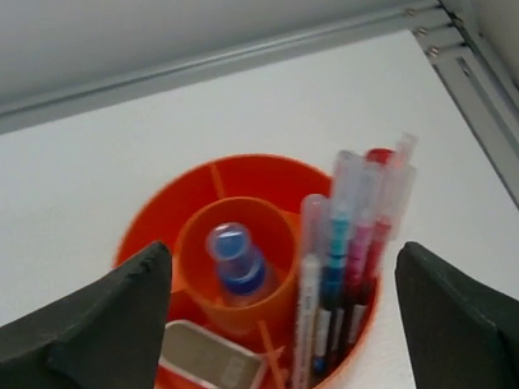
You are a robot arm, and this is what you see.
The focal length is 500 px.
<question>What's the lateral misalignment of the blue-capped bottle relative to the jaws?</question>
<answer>18 millimeters left.</answer>
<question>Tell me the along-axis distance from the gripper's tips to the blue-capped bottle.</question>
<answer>38 millimeters.</answer>
